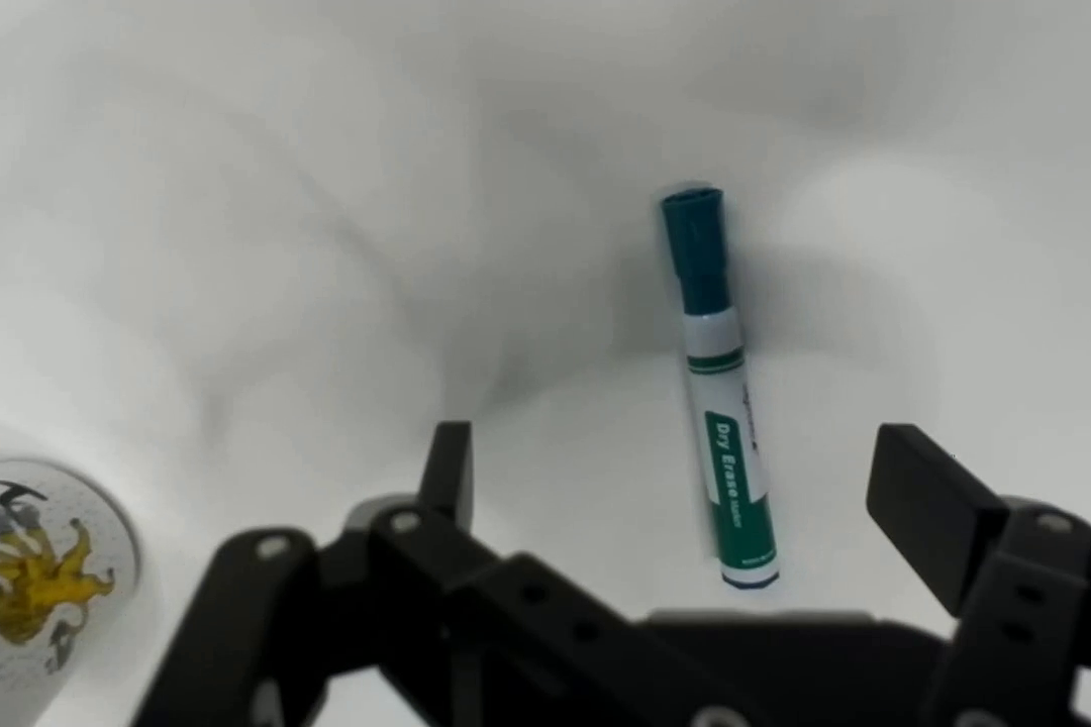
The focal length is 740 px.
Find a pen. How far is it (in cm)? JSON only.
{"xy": [723, 433], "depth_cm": 23.6}
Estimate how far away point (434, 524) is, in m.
0.113
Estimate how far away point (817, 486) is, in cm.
25.5
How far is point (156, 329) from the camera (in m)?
0.261
